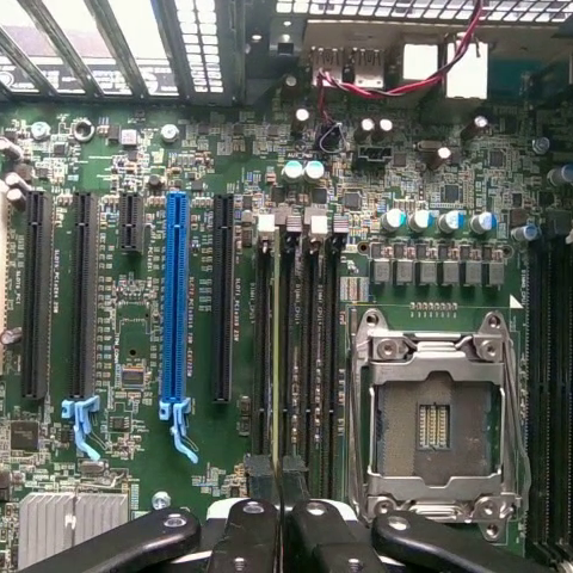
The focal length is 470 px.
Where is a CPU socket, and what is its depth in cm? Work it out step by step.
Pixel: (432, 418)
Edge pixels: (349, 423), (520, 427)
Apparent size = sqrt((520 - 349)**2 + (427 - 423)**2) = 171 px
Actual size ~ 7.7 cm
Depth = focal length * actual size / apparent size = 470 * 7.7 / 171 = 21.2 cm
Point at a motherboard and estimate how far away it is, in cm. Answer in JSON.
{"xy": [143, 310], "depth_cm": 21.1}
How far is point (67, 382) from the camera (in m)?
0.209
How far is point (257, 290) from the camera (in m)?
0.212
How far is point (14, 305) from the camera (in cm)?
21.0
